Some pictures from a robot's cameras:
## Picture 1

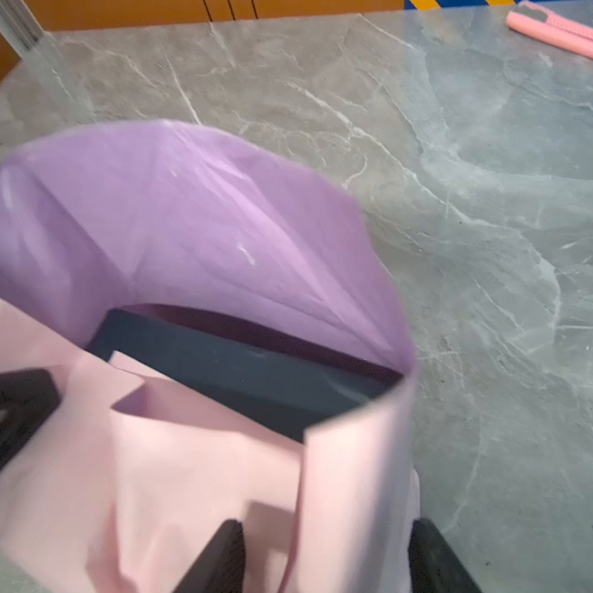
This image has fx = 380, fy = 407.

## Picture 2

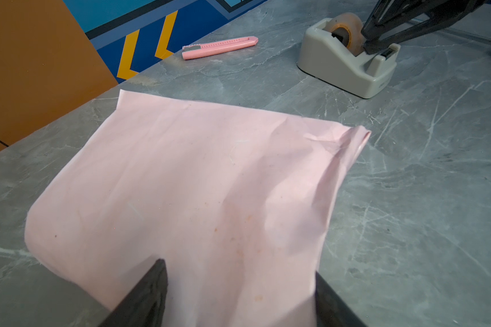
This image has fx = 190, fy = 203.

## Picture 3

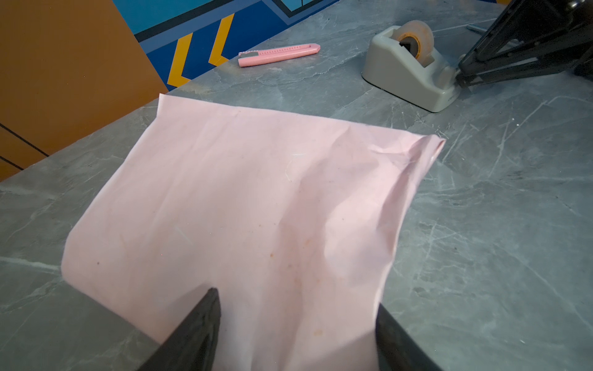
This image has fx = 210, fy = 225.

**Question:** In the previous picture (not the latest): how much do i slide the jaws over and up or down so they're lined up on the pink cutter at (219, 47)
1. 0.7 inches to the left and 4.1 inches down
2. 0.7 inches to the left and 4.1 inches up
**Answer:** 2.

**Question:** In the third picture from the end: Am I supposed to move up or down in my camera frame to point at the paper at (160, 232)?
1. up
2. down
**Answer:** 1.

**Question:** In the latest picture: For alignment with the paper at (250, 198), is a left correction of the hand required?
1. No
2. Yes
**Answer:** 2.

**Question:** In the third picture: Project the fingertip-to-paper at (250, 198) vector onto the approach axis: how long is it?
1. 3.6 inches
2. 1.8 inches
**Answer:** 2.

